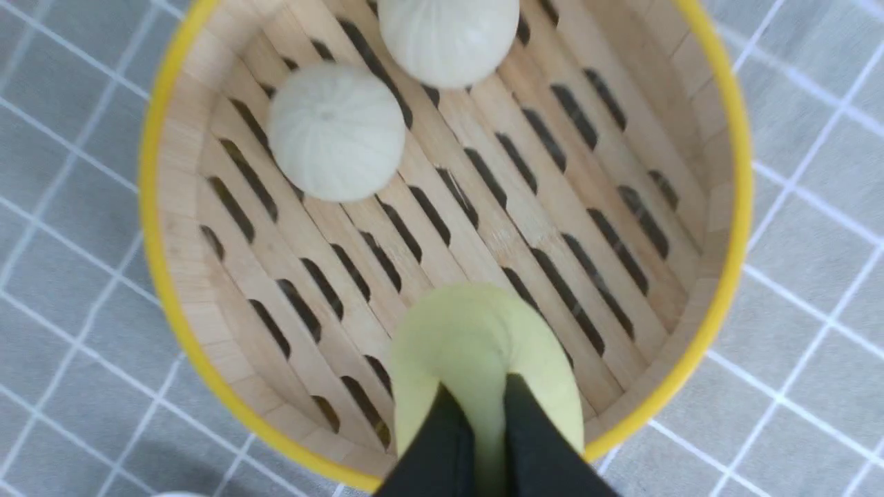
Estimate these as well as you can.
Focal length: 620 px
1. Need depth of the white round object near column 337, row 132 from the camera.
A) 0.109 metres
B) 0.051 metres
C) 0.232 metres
C
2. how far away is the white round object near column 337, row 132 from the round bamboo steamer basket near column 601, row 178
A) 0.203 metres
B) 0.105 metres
B
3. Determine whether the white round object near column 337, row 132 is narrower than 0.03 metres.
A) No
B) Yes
A
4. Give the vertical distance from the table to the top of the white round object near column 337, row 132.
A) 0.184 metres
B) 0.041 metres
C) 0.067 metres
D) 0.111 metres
C
